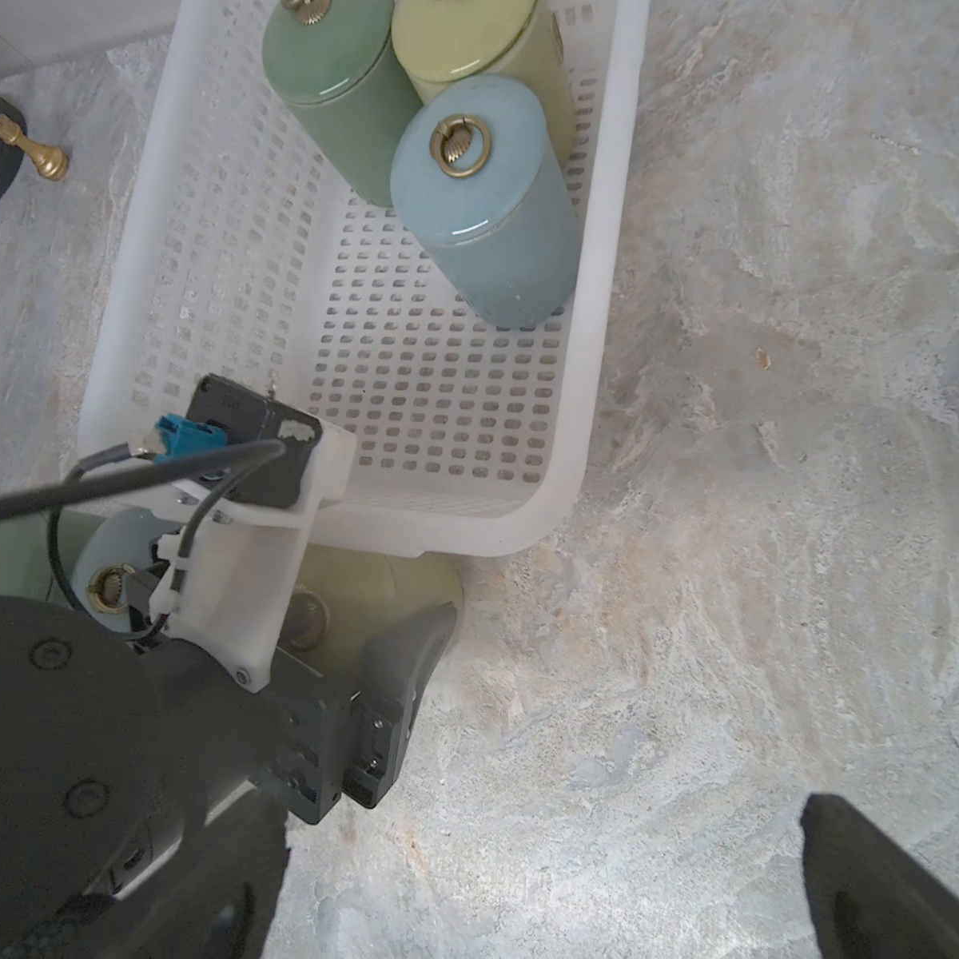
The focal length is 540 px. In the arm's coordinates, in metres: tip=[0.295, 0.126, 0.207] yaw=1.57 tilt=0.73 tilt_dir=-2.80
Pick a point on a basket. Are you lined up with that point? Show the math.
Basket: pixel (461, 525)
Where the gripper would land if it went straight down: (654, 694)
Error right in the picture ≈ -0.060 m
Error up in the picture ≈ 0.067 m
Picture right, in the arm's axes = (cos(yaw), sin(yaw)) = (cos(1.57), sin(1.57)) = (0.001, 1.000)
Picture up, in the arm's axes = (-sin(yaw), cos(yaw)) = (-1.000, 0.001)
Move = error right · picture right + error up · picture up = -0.060 · (0.001, 1.000) + 0.067 · (-1.000, 0.001) = (-0.067, -0.060) m
New position = tip + move = (0.295, 0.126) + (-0.067, -0.060) = (0.228, 0.066) m
Length of the move = √((-0.067)² + (-0.060)²) = 0.090 m
Lined up (within 0.02 m)? 0.090 ≥ 0.02, so no
